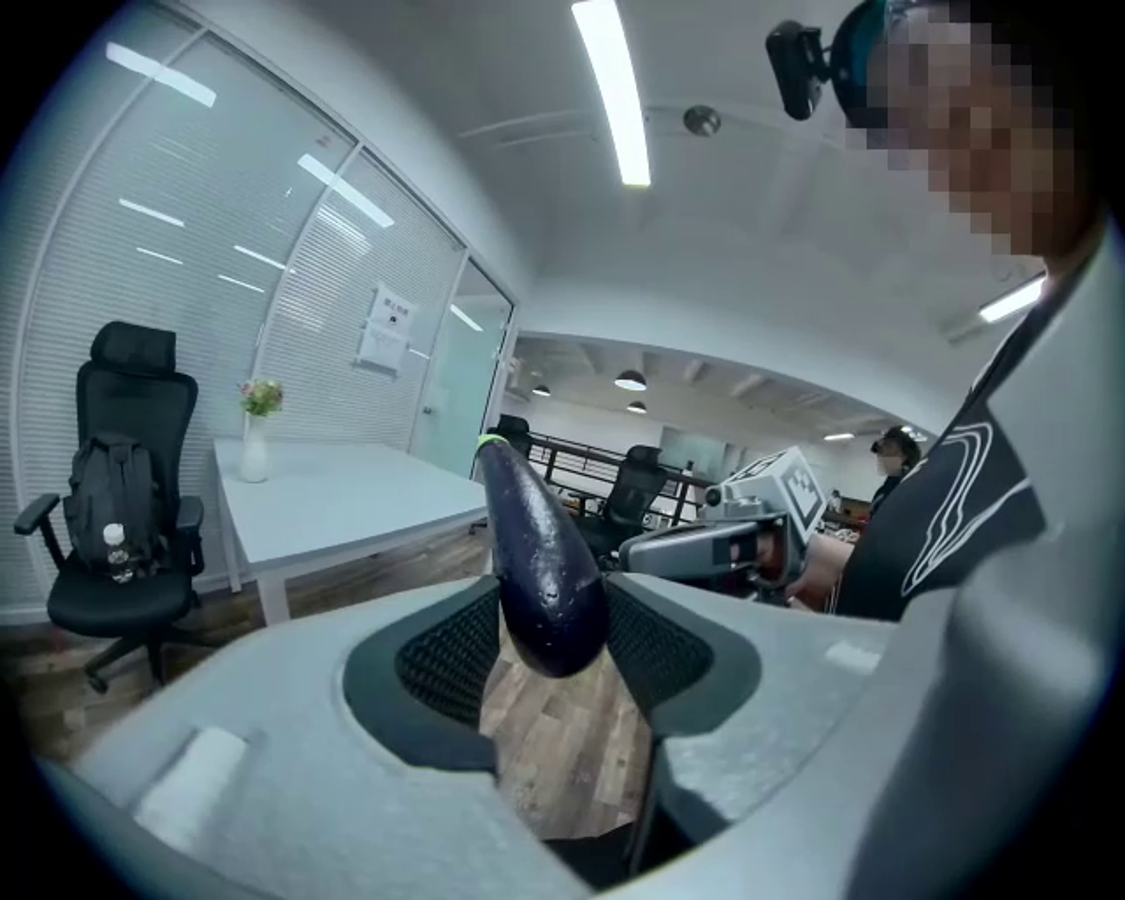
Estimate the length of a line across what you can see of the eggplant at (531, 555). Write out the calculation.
Physical size ≈ 3.9 cm
Edge pixels: (492, 564), (586, 543)
Size in pixels = √((586 − 492)² + (564 − 543)²) = 96 px
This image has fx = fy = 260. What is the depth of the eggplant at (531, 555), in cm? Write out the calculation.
Distance from the camera = focal length × physical size ÷ size in pixels = 260 × 3.9 ÷ 96 = 10.6 cm
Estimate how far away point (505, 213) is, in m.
2.03
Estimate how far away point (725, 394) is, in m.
4.08
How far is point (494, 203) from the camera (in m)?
1.87
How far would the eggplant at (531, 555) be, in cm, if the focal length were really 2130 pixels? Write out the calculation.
Distance from the camera = focal length × physical size ÷ size in pixels = 2130 × 3.9 ÷ 96 = 86.5 cm
